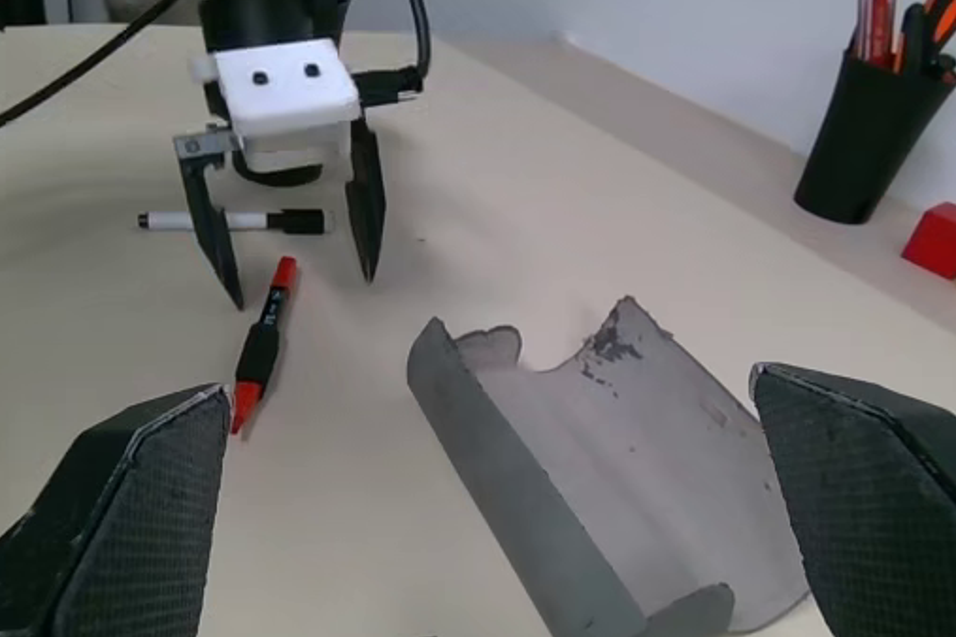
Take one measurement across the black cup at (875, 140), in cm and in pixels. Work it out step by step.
True span ≈ 11.8 cm
Edges: (845, 224), (899, 75)
Span in the image = √((899 - 845)² + (224 - 75)²) = 158 px
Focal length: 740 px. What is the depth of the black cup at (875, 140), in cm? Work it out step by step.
Distance from the camera = focal length × true span / span in the image = 740 × 11.8 / 158 = 55.3 cm
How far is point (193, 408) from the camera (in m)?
0.086
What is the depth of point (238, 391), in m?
0.311
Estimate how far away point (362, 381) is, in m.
0.339
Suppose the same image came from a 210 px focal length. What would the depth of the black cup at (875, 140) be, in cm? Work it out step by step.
Distance from the camera = focal length × true span / span in the image = 210 × 11.8 / 158 = 15.7 cm
